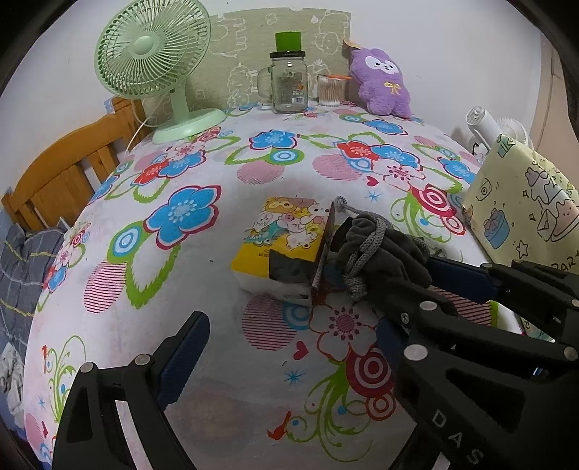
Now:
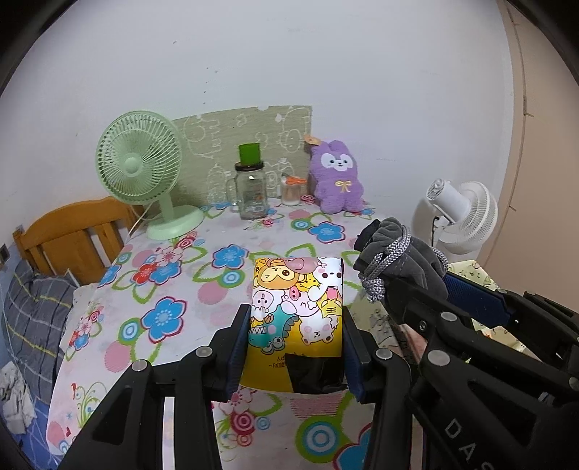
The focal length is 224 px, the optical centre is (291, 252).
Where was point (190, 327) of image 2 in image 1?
[229, 215]
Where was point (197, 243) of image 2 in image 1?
[224, 134]
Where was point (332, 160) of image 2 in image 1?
[377, 62]
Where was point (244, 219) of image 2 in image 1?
[280, 113]
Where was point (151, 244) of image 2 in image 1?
[158, 147]
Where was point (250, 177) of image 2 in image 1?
[289, 65]
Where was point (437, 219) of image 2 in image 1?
[476, 145]
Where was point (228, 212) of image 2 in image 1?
[256, 111]
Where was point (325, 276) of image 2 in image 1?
moved
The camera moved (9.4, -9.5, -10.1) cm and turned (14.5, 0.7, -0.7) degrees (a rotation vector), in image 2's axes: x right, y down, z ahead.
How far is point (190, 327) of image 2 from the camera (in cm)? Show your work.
Same point in image 1: (229, 215)
Lens distortion: too large to triangulate
Depth: about 29.1 cm
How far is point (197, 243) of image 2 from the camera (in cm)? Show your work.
Same point in image 1: (224, 134)
Lens distortion: too large to triangulate
Depth: about 47.5 cm
